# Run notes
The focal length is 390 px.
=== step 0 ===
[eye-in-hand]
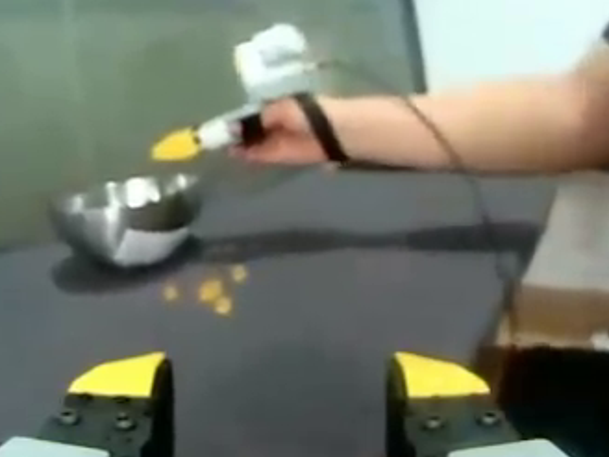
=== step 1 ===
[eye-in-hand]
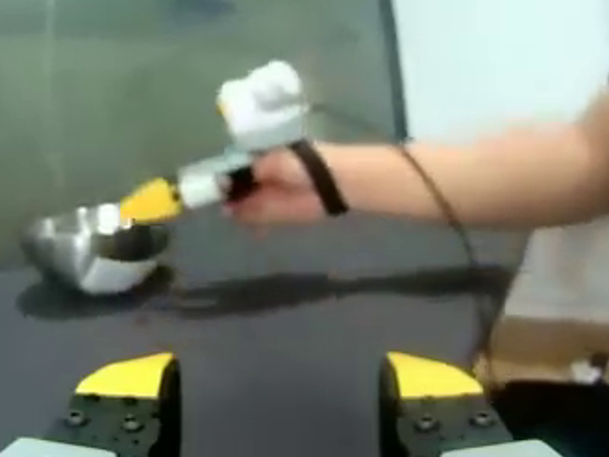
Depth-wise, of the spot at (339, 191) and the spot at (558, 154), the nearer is the spot at (558, 154).
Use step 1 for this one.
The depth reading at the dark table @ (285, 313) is 0.368m.
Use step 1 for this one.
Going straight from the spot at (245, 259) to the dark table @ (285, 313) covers 0.186m.
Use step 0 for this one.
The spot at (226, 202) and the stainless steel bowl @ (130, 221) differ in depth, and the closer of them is the stainless steel bowl @ (130, 221).
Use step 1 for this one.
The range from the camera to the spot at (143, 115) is 0.792m.
